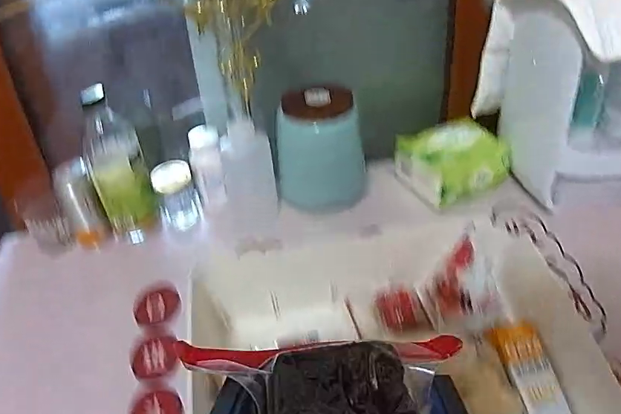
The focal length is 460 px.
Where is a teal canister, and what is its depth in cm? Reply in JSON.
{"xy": [321, 155], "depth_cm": 52.9}
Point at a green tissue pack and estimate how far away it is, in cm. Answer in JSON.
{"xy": [454, 163], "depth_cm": 54.9}
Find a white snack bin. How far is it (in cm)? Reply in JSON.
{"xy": [603, 363], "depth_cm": 30.7}
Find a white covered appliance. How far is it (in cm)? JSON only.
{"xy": [596, 103], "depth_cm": 48.7}
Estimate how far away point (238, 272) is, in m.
0.419
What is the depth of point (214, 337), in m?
0.406
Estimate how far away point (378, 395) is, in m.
0.110
